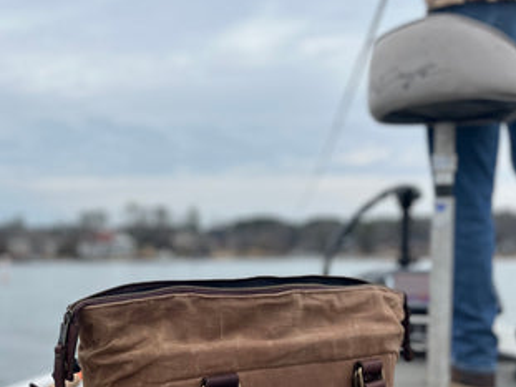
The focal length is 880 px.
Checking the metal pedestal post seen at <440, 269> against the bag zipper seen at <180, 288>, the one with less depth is the bag zipper.
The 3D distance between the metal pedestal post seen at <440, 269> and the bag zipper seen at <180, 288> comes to 36.5 in.
